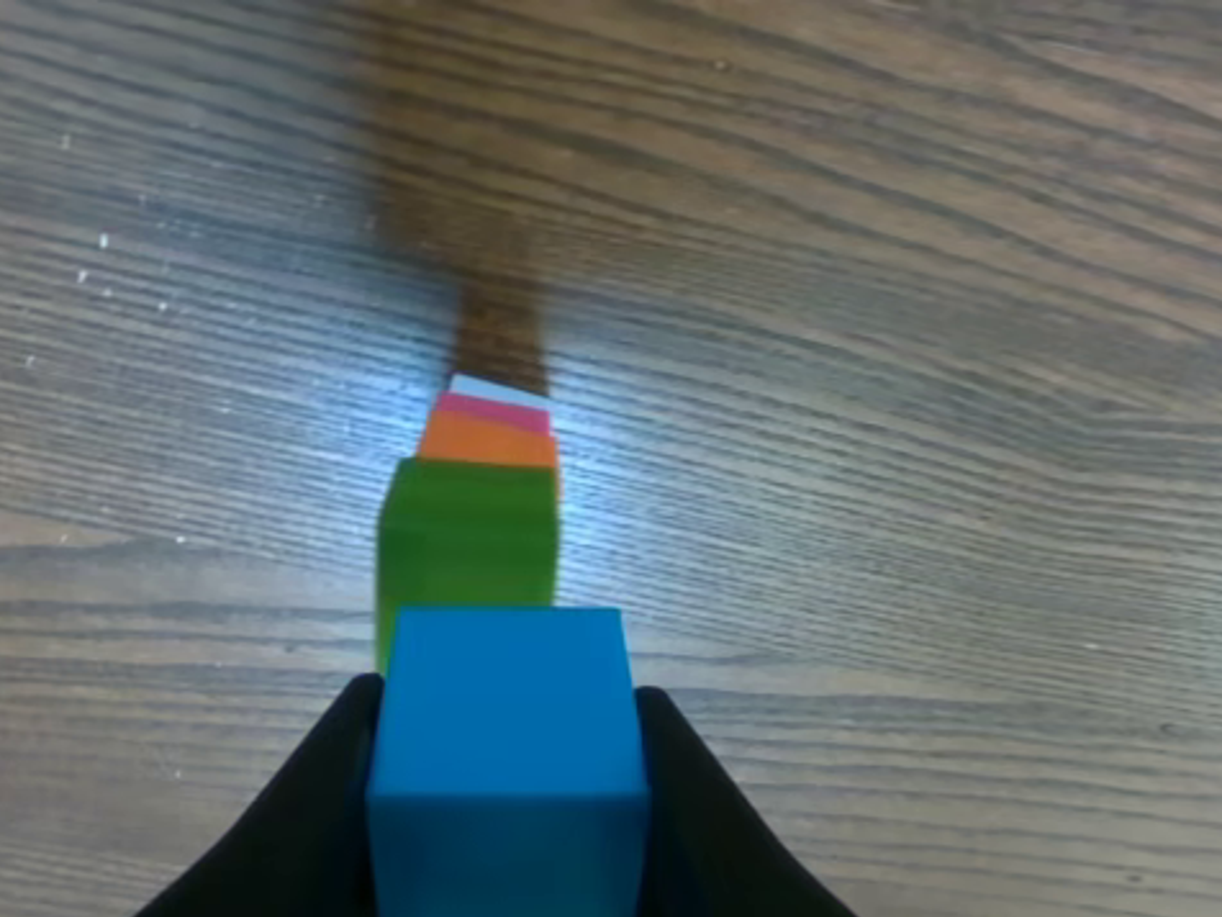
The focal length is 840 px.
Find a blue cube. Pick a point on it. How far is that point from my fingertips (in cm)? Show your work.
Where the fingertips would meet: pixel (513, 720), depth ≈ 9.8 cm
Blue cube: pixel (504, 792), depth ≈ 7.5 cm
Ahead = object depth - fingertip depth = 7.5 - 9.8 = -2.3 cm
Right of the fingertips ≈ -0.1 cm
Down from the fingertips ≈ 0.0 cm
Distance = √(ahead² + right² + down²) = √((-2.3)² + (-0.1)² + 0.0²) = 2.3 cm
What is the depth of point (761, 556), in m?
0.232
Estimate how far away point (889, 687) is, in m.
0.247
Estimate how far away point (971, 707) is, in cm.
25.0
